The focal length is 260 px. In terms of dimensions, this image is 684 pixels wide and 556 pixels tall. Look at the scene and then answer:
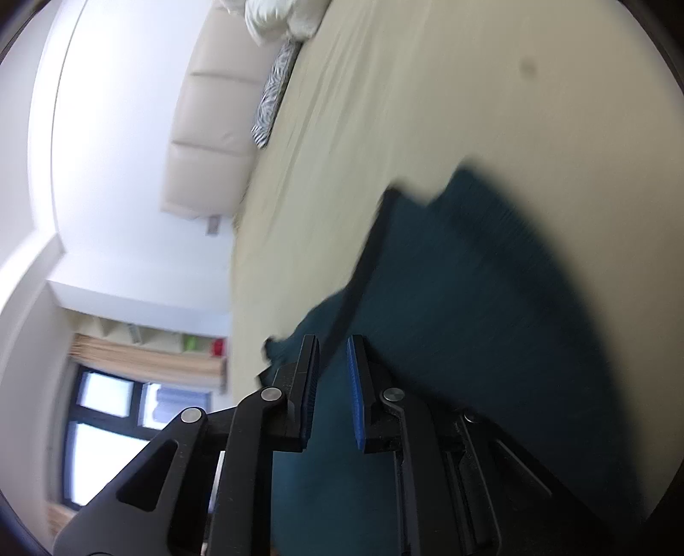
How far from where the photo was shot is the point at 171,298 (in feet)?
6.38

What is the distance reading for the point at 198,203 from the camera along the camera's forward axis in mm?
1492

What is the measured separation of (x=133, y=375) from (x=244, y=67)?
2.95m

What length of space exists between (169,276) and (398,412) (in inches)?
95.28

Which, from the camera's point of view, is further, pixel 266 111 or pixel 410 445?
pixel 266 111

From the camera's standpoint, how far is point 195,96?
1.08 metres

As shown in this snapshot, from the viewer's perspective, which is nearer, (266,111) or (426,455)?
(426,455)

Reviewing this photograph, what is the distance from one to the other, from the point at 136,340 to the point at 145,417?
0.86 meters

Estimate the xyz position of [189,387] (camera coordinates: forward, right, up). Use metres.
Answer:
(2.409, -1.657, -1.088)

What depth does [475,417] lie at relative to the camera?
0.228 ft

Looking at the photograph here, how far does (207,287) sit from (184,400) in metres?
1.44

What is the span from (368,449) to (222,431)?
0.145 feet

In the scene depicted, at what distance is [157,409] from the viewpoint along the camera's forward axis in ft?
7.23

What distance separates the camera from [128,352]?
7.114 ft

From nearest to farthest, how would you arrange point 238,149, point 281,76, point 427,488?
point 427,488 → point 281,76 → point 238,149

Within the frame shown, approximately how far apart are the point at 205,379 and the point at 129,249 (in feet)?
5.00

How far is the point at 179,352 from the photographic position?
2500 mm

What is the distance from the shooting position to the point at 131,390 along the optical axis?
2142mm

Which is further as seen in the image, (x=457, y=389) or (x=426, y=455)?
(x=457, y=389)

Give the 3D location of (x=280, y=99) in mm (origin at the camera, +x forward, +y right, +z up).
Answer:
(1028, -294, 880)

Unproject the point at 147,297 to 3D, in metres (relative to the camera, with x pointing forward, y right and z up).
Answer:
(1.845, -1.654, -0.092)

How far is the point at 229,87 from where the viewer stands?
1109mm

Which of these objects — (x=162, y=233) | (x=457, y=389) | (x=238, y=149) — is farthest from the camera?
(x=162, y=233)
